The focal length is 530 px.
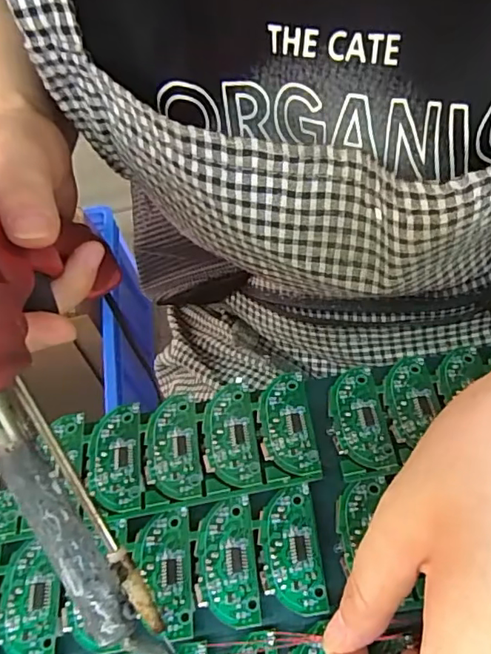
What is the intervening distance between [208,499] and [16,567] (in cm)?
7.5

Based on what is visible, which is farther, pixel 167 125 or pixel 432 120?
pixel 167 125

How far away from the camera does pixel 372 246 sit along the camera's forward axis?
0.21 metres

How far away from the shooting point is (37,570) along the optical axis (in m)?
0.21

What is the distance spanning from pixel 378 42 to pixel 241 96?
0.06 m

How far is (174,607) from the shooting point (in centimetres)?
19.1

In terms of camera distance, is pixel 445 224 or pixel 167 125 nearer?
pixel 445 224

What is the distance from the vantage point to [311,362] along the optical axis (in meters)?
0.37

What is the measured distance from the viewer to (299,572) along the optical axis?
0.19 m

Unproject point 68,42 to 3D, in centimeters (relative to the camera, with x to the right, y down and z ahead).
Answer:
(-6.4, -10.6, 21.5)

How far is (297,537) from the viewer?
0.20 meters

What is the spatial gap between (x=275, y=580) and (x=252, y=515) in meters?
0.03

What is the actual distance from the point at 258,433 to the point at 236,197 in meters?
0.10

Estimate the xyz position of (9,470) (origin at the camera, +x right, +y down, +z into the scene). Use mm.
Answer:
(-67, 42, 161)

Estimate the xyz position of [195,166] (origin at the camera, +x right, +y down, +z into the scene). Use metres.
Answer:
(-0.017, -0.060, 0.208)

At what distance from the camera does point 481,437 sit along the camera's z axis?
13.5 cm

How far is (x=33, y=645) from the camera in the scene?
0.19m

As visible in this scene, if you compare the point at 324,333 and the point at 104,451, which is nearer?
the point at 104,451

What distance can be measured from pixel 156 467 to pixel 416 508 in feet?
0.38

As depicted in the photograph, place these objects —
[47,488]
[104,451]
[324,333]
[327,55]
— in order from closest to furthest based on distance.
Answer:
[47,488] < [327,55] < [104,451] < [324,333]

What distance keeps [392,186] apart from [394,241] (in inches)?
0.92

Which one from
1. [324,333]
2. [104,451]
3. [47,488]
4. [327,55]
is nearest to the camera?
[47,488]

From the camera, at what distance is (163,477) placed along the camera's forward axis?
21.8 cm
